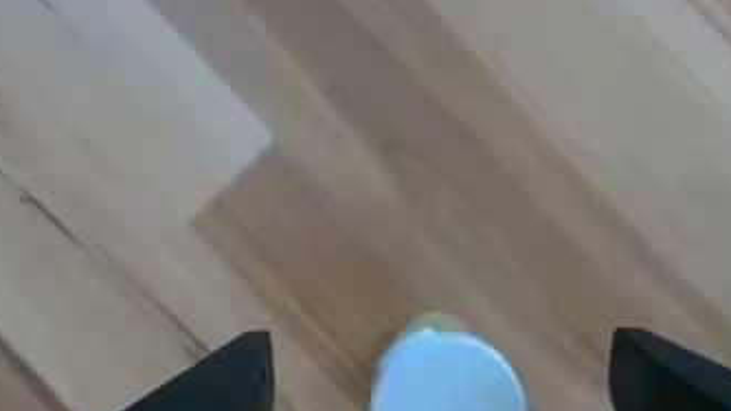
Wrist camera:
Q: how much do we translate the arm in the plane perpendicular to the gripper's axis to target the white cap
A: left 0.0 cm, down 1.1 cm
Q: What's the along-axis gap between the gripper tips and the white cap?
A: ~0.6 cm
